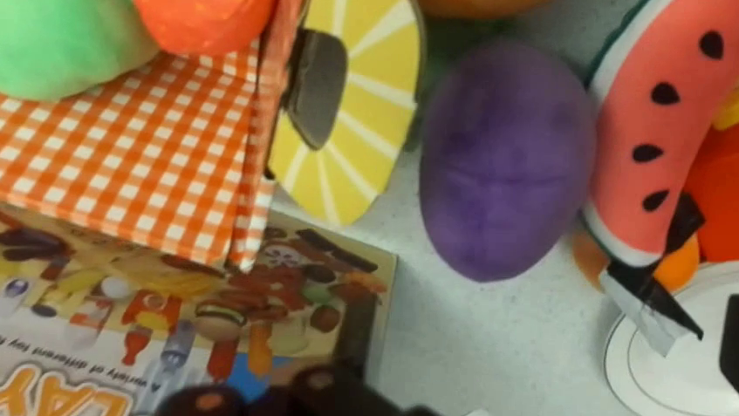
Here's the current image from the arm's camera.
Prompt: Based on this photo, what's the distance between the surface at (140,233) and the surface at (267,339) (inches)? Round it.
Response: I get 3 in.

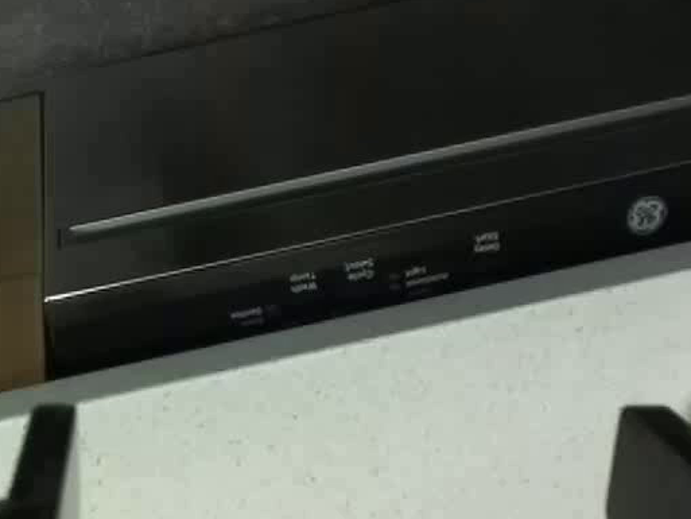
Prompt: Based on this photo, what's the distance between the surface at (80,61) and the surface at (676,278) (inches)? Round it.
Response: I get 36 in.

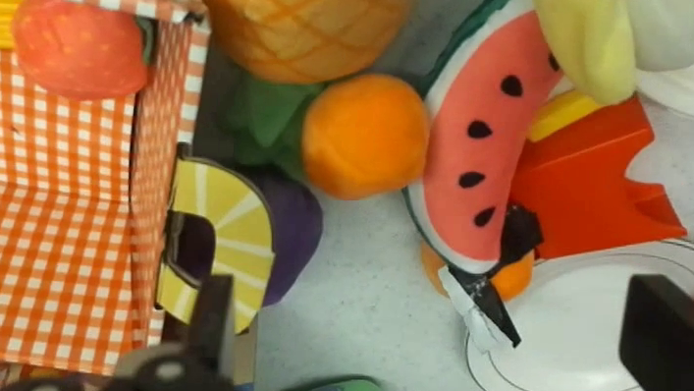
Prompt: Based on this photo, what's the distance between the surface at (449,25) and the surface at (649,157) (inches)? Round it.
Response: I get 5 in.

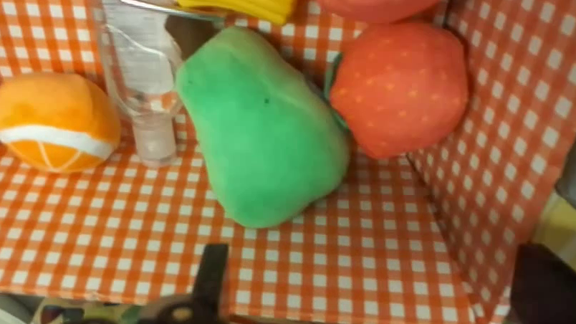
Prompt: Based on this photo, what's the distance between the surface at (129,22) and the surface at (339,117) (inches)? Round it.
Response: I get 4 in.

